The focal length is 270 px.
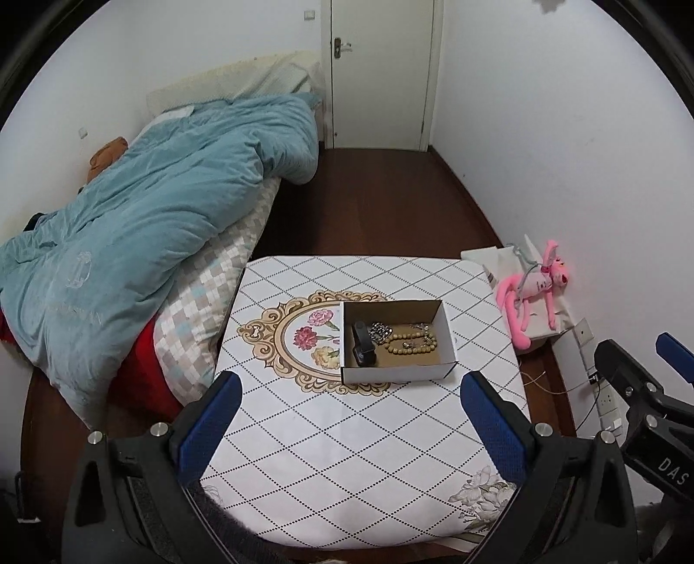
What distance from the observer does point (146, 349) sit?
0.401 metres

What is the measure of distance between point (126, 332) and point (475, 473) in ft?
2.166

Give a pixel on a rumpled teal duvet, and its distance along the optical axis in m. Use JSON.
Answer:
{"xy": [143, 226], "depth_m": 0.410}

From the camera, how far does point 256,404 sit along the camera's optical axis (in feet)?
1.312

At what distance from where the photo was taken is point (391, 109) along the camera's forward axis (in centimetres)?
184.3

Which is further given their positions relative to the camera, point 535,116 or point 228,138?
point 535,116

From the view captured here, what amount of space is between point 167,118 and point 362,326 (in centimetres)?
223.1

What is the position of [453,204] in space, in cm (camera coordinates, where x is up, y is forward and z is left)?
(60.2, 160.0, -68.5)

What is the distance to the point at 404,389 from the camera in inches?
16.59

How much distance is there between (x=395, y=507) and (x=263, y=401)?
0.895ft

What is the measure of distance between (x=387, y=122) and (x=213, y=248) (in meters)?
2.040

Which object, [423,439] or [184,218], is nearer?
[423,439]

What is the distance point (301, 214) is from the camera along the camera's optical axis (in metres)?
1.478

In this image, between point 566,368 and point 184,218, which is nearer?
point 184,218

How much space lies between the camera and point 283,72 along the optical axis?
56.23 inches

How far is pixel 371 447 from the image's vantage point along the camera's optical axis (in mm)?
362

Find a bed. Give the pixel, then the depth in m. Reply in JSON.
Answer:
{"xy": [208, 269], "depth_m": 0.549}

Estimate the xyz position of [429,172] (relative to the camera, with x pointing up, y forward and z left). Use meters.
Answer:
(0.976, 1.891, -0.632)

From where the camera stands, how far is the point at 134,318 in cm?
38.3
